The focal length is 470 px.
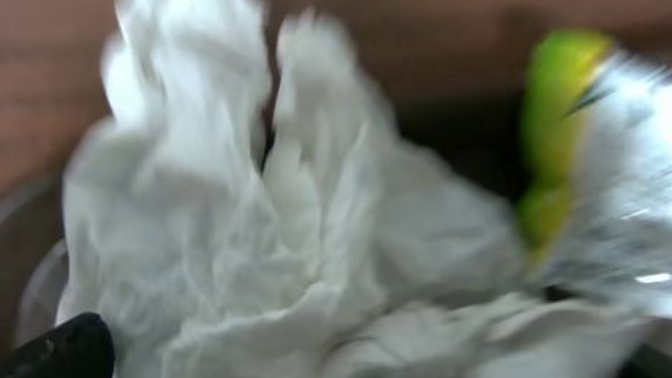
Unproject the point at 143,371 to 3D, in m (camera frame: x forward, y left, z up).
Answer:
(0.093, 0.038, -0.036)

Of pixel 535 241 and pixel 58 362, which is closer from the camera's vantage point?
pixel 58 362

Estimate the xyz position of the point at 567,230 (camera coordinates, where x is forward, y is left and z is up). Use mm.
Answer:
(102, -50, -9)

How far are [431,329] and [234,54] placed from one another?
0.067m

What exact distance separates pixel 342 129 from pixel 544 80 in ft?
0.168

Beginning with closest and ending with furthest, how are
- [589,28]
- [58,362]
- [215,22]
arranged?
1. [58,362]
2. [215,22]
3. [589,28]

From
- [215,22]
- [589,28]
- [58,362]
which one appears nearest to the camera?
[58,362]

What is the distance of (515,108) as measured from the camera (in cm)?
12.3

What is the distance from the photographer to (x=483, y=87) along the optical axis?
4.85 inches

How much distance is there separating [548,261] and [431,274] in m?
0.027

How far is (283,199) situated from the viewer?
0.093m

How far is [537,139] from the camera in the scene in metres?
0.109

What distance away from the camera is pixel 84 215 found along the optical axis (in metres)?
0.095

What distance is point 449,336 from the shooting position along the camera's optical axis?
7.9 cm

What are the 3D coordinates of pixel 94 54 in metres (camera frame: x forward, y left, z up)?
(0.128, 0.068, 0.038)

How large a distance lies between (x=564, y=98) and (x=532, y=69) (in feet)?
0.073

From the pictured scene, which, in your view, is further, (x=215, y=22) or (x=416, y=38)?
(x=416, y=38)

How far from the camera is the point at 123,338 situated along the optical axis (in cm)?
9.4

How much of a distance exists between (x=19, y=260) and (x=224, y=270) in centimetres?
6.7

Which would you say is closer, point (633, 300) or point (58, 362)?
point (58, 362)

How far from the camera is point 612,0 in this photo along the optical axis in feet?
0.410

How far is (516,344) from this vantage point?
77 mm

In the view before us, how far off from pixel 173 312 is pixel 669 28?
142mm
